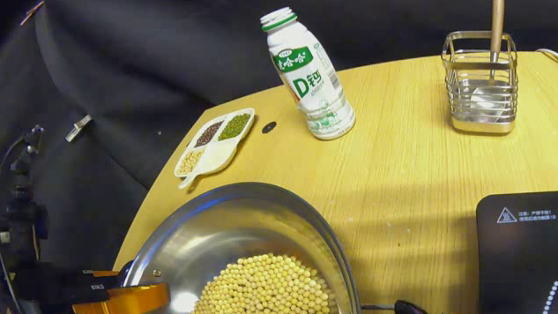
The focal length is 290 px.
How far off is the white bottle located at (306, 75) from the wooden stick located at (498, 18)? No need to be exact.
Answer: Somewhere around 0.24m.
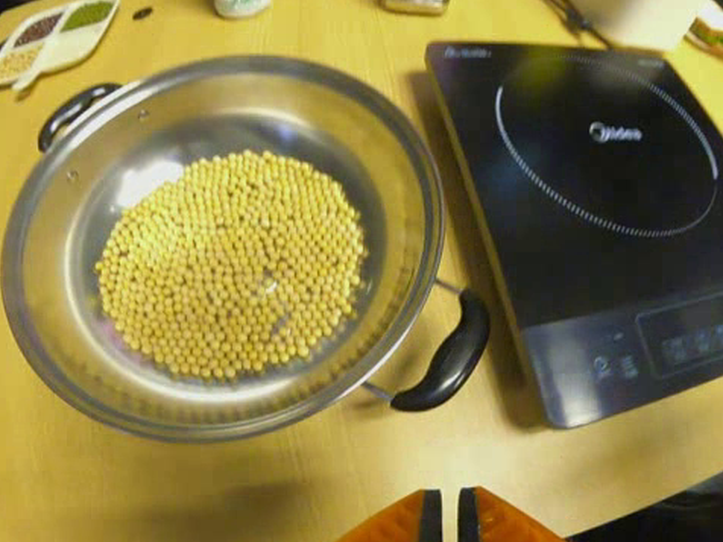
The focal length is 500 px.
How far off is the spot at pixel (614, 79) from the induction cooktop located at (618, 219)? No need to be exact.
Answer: Somewhere around 0.18m.
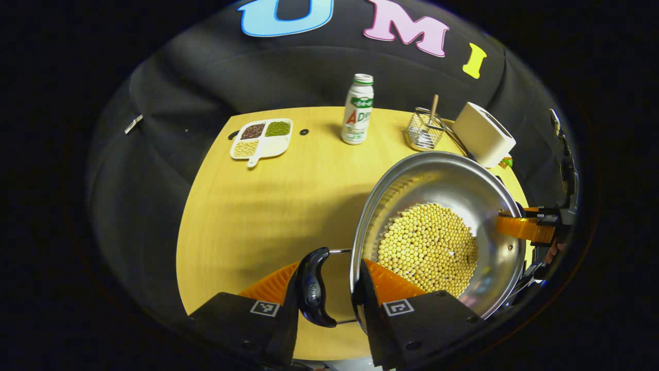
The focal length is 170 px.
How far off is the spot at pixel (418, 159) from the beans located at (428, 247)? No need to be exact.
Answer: Somewhere around 0.13m.
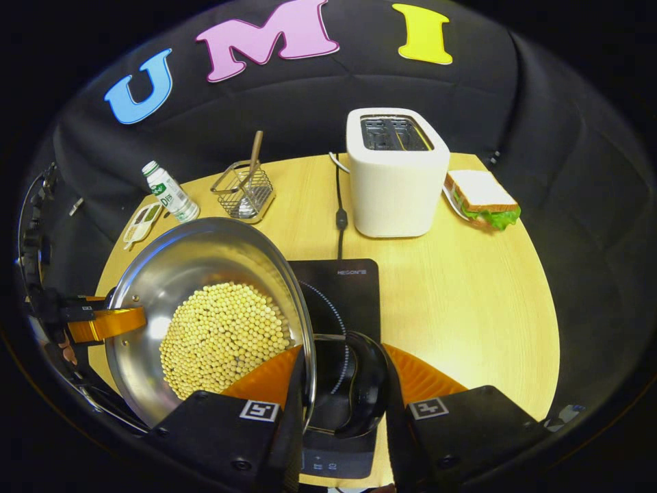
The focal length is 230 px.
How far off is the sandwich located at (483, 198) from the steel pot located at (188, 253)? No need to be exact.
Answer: Somewhere around 0.41m.
